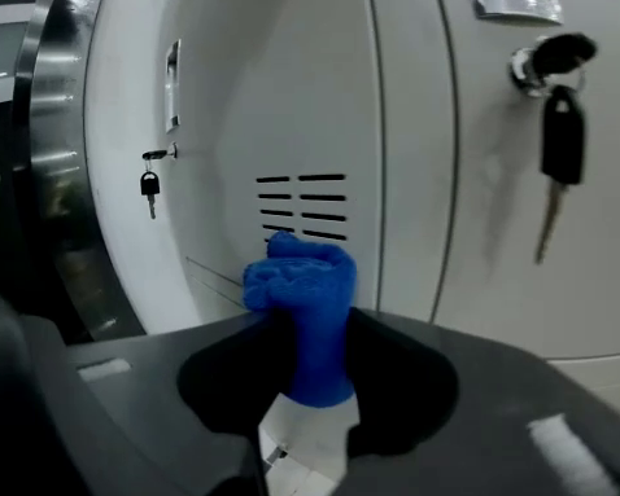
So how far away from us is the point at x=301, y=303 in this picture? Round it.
approximately 10 cm
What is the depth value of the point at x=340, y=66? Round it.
approximately 7 cm
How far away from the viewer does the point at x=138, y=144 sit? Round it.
approximately 20 cm
